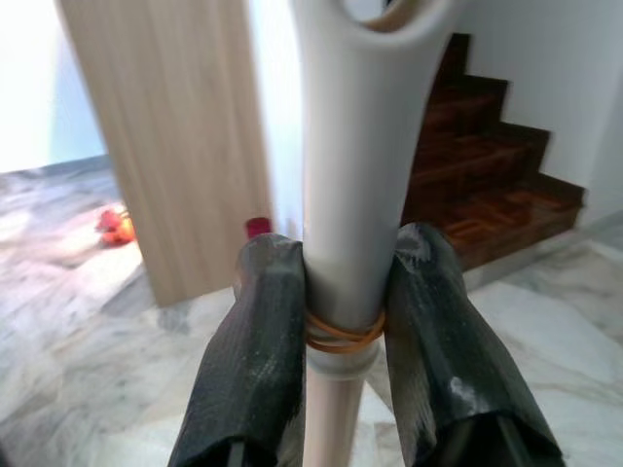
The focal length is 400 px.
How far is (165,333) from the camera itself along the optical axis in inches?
48.46

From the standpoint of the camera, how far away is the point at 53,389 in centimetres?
106.8

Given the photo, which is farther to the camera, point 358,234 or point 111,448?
point 111,448

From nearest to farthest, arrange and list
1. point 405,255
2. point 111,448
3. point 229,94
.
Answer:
point 405,255 < point 111,448 < point 229,94

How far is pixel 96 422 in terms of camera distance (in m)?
0.971

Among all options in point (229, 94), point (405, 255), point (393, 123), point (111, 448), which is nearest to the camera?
point (393, 123)

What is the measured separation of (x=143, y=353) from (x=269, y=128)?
75.7 cm

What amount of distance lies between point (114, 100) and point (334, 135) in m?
1.138

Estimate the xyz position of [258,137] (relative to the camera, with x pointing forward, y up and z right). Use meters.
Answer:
(1.230, 0.293, -0.174)

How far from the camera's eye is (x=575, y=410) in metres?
0.908

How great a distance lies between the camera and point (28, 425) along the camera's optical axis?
0.981 meters

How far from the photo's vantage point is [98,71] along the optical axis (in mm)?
983

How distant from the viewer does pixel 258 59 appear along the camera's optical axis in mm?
1086

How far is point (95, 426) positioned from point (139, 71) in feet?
2.930

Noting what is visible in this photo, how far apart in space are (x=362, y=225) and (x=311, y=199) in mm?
11

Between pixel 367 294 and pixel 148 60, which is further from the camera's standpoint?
pixel 148 60

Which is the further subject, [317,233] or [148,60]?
[148,60]

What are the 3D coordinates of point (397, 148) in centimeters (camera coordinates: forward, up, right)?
(6.8, 1.4, 1.4)

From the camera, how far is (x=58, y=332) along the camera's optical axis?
50.09 inches

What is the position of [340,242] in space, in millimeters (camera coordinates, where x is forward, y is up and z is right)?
(77, -2, 5)

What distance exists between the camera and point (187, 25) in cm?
102.0

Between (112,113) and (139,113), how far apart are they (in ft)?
0.217

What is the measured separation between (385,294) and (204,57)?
113.9cm
